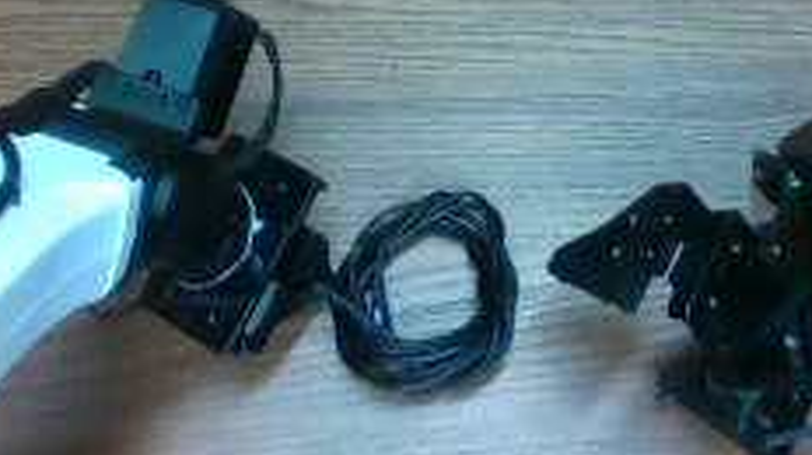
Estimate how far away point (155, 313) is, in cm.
81.5
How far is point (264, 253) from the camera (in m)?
0.791
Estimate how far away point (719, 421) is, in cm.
81.4
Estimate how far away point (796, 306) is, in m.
0.723
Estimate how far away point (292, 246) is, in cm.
81.7
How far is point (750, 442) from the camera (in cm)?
79.4
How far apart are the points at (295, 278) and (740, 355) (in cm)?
22.2
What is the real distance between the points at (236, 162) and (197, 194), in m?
0.135
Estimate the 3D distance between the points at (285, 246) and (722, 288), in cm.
21.4
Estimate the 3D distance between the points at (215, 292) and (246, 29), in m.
0.137
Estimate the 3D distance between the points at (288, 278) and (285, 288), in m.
0.006
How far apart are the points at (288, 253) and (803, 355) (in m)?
0.259
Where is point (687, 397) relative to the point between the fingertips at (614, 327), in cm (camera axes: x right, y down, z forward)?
3.8, 3.6, -0.2
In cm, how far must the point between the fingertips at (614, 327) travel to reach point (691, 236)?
9.6
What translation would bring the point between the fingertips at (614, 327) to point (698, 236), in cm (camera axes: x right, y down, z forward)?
3.0, -5.8, -7.8
